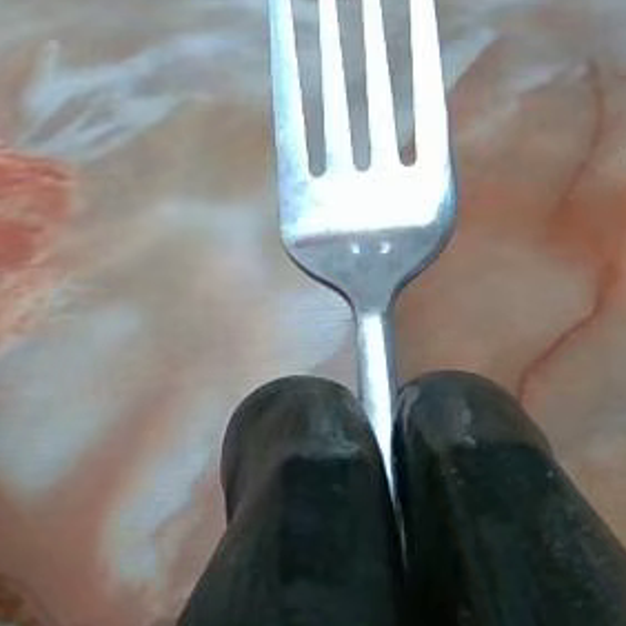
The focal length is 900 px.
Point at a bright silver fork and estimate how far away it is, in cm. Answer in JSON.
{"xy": [362, 229], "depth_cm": 12.1}
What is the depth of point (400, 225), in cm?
12.1
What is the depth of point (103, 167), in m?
0.197
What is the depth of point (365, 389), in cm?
10.9
